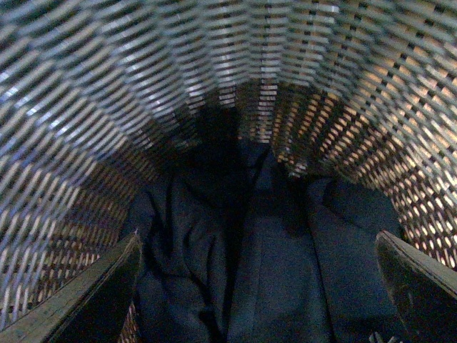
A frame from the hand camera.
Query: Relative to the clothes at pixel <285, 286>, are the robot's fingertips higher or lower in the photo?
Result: The robot's fingertips are higher in the photo.
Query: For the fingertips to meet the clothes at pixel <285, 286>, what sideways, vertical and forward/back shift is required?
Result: Move the gripper 42 millimetres to the right, 142 millimetres down and 92 millimetres forward.
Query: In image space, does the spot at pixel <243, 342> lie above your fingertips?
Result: No.
